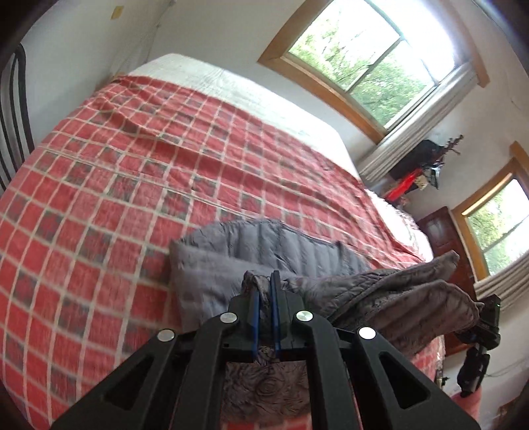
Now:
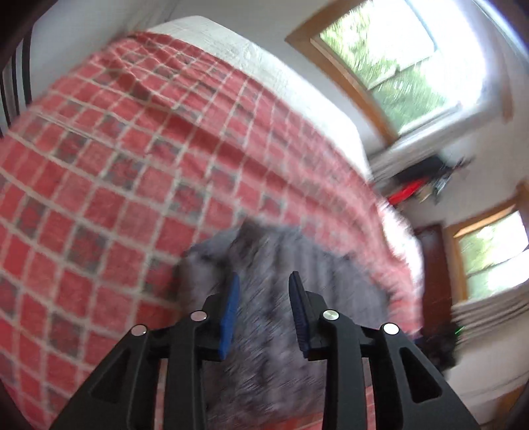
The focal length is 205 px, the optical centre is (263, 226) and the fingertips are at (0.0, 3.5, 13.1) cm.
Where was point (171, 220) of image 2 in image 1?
[162, 219]
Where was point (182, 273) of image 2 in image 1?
[173, 259]
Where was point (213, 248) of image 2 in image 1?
[199, 239]
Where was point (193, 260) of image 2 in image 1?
[183, 249]
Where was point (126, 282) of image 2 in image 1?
[126, 269]
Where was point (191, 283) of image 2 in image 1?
[182, 269]
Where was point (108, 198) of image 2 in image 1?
[111, 208]
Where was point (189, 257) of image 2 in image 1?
[179, 247]
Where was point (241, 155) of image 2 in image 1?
[219, 165]
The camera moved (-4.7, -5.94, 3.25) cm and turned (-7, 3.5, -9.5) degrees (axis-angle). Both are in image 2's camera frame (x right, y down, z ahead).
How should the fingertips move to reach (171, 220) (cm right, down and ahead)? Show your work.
Match in image 1: (162, 219)
Lens distortion: small
Corrected for the turn = (162, 219) rotated by (7, -3.5, 9.5) degrees = (149, 175)
Shift in y = 175 − 220 = -45 px
Pixels from centre = 175 − 226 = -51 px
Depth = (focal length × move down − pixels from centre × move ahead) / shift = (205 × (-5.94) − (-51) × 3.25) / (-45) = (-1217.7 − (-165.75)) / (-45) = -1051.95 / (-45) = 23.4 cm
Right of the camera ≈ -11.2 cm
Down from the camera ≈ -0.8 cm
From the fingertips = (right, down, depth) − fingertips = (-11.2, -0.8, 23.4) − (0.0, 3.5, 13.1) = (-11.2, -4.3, 10.3) cm
Between the fingers? no
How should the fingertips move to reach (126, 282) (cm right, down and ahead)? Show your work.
Match in image 1: (126, 269)
Lens distortion: too large to triangulate
Depth ≈ 17.1 cm
Right of the camera ≈ -14.1 cm
Down from the camera ≈ 5.8 cm
From the fingertips = (right, down, depth) − fingertips = (-14.1, 5.8, 17.1) − (0.0, 3.5, 13.1) = (-14.1, 2.3, 4.0) cm
Between the fingers? no
